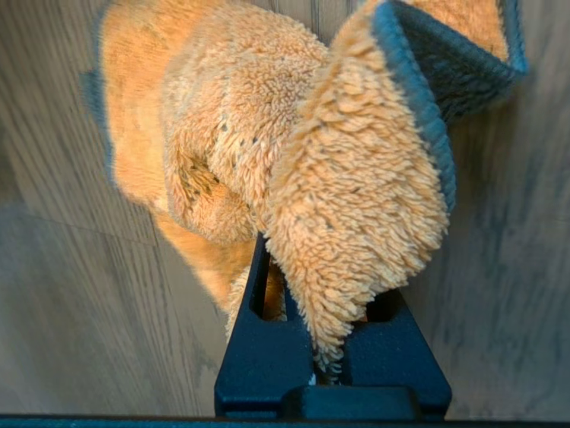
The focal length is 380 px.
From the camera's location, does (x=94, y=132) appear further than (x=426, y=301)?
Yes

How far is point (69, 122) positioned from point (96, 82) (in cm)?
3.9

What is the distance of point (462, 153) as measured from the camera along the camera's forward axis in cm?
13.0

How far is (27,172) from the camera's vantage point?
25.3 cm

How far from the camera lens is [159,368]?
30.8 centimetres

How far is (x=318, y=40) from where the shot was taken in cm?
13.0

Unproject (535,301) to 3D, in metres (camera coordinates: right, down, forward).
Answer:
(0.095, 0.033, 0.143)

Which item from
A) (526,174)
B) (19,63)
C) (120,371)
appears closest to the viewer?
(526,174)

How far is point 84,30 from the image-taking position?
0.575 feet

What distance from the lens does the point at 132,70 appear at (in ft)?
0.510

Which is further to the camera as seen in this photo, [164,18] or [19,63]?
[19,63]

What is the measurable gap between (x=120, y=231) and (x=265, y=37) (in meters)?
0.170

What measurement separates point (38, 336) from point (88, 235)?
0.688 ft

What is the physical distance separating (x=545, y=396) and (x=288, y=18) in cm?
18.5

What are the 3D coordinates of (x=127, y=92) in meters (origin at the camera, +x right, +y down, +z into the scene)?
(-0.067, -0.052, 0.161)

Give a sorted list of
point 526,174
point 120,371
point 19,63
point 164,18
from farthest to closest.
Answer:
point 120,371
point 19,63
point 164,18
point 526,174

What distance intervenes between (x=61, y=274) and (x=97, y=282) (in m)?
0.043

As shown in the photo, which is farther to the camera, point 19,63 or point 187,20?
point 19,63

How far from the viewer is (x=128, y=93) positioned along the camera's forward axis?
0.526 ft

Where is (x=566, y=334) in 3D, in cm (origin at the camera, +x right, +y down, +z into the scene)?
(10.7, 4.6, 14.4)

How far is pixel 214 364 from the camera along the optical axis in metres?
0.270

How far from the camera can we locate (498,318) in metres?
0.154

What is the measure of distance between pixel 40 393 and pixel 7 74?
1.417 feet
